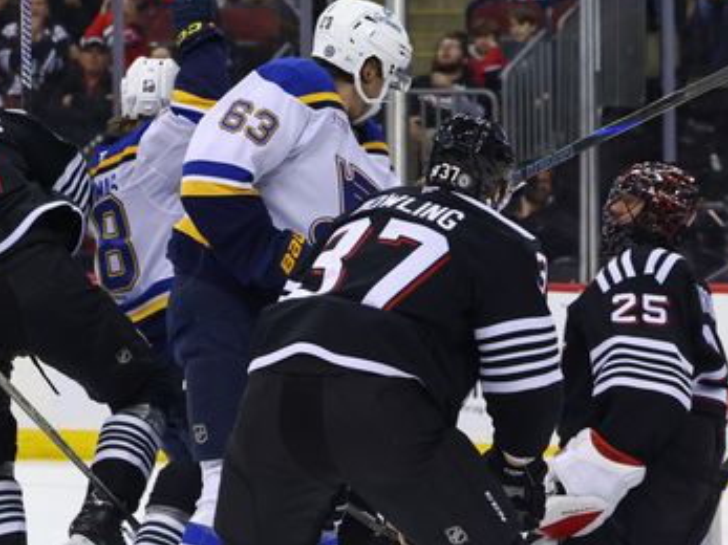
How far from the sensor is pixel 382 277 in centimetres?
713

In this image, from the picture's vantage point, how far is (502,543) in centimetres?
707

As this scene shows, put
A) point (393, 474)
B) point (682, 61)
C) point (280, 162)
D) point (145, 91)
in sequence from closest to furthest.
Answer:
point (393, 474) < point (280, 162) < point (145, 91) < point (682, 61)

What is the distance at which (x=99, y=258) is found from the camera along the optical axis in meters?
10.1

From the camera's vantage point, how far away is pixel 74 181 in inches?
379

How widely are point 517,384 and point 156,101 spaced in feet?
10.9

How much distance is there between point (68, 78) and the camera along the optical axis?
18117mm

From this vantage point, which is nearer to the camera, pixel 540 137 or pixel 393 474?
pixel 393 474

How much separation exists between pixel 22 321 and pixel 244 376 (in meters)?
0.89

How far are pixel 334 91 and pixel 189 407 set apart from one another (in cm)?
64

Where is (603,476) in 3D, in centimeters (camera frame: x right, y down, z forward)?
(45, 39, 898)

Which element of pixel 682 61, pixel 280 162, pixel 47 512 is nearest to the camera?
pixel 280 162

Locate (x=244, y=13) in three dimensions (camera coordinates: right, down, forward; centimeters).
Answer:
(-45, -97, 1782)

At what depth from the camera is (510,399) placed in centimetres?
721

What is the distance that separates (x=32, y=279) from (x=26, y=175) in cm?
31

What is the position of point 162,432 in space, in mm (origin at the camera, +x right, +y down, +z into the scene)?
(-408, 325, 9656)

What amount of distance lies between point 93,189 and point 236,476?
9.13ft

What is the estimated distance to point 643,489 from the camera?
9.26 metres

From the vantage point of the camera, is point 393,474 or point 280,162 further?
point 280,162

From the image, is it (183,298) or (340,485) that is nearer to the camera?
(340,485)

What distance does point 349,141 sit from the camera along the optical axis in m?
8.51

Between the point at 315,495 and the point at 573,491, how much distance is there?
1.79 m

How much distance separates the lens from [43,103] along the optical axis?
59.4ft
